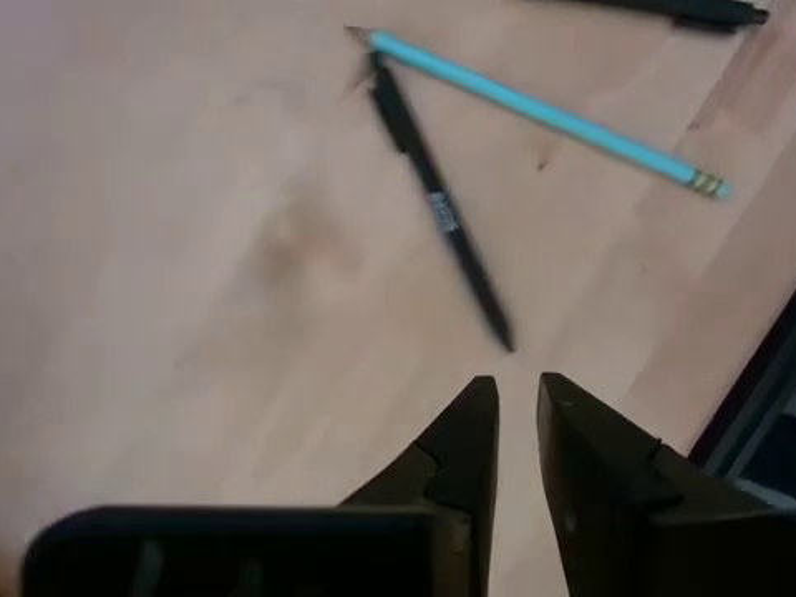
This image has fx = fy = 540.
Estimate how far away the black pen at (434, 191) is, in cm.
24.2
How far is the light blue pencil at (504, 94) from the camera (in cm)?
25.0
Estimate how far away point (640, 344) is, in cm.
26.5
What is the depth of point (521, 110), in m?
0.24
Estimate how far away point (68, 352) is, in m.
0.23
